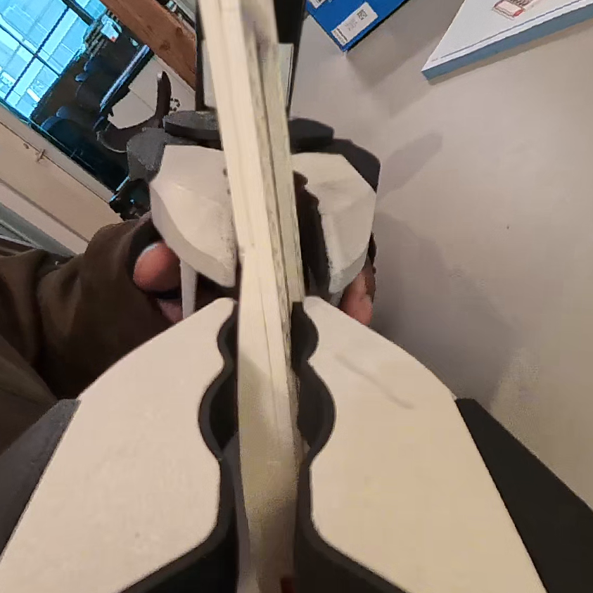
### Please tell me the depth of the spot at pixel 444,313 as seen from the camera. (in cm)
24.1 cm

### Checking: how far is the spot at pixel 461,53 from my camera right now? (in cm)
35.4 cm

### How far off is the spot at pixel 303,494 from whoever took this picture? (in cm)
7.5 cm

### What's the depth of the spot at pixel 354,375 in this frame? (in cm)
10.0 cm

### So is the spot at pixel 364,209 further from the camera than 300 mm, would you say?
nope

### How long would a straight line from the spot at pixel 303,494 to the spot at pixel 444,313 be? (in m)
0.177 m

